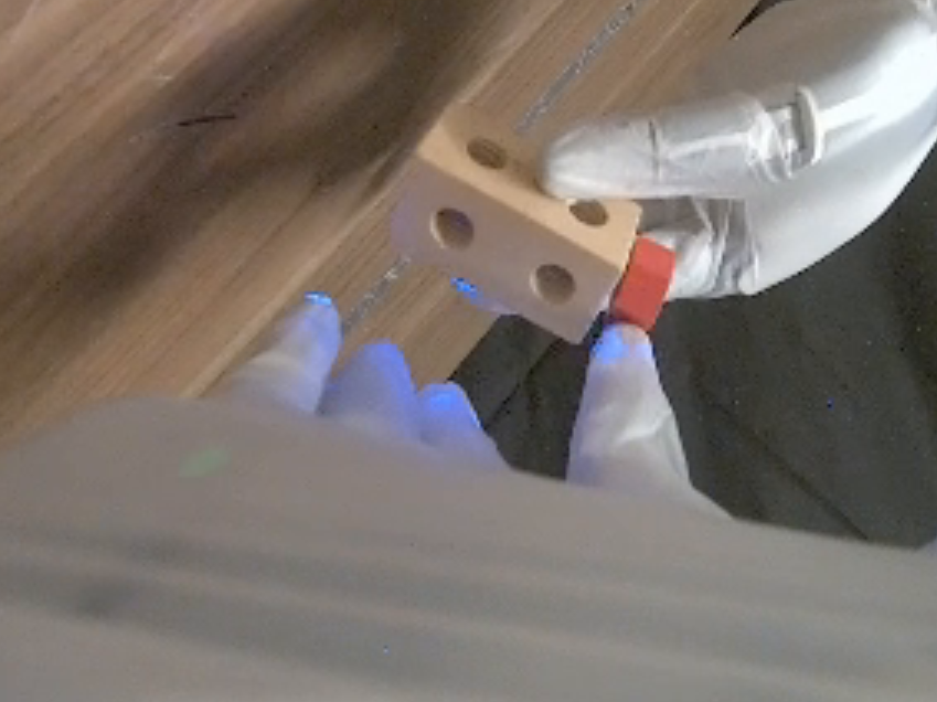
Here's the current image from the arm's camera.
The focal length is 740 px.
What's the real length of the wooden block at column 538, row 250, longest dimension?
(a) 6.5 centimeters
(b) 12.7 centimeters
-> a
Please work out how wide the wooden block at column 538, row 250 is.
(a) 5.5 centimeters
(b) 3.4 centimeters
-> b
Give the depth of the wooden block at column 538, row 250 relative to the camera.
(a) 21.4 centimeters
(b) 37.6 centimeters
(c) 12.2 centimeters
-> a
